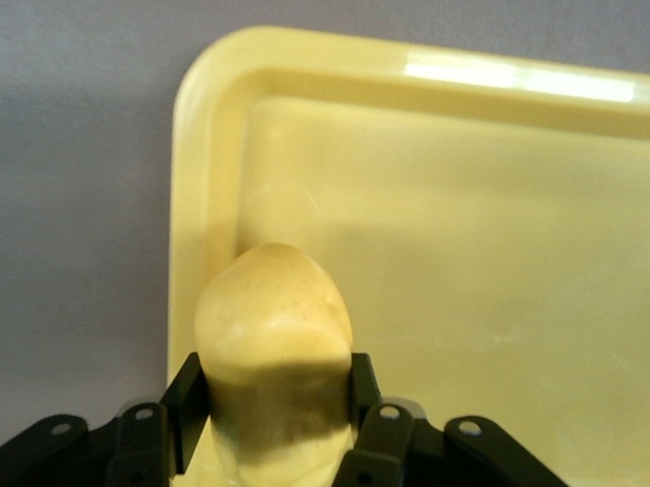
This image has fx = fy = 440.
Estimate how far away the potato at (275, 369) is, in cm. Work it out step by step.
Real size ~ 4.6 cm
Endpoints: (203, 369), (349, 369)
Apparent size = 349 - 203 = 146 px
Distance from the camera = focal length * real size / apparent size = 440 * 4.6 / 146 = 13.9 cm
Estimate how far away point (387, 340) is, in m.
0.23
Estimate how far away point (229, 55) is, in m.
0.17
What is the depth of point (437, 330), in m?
0.23
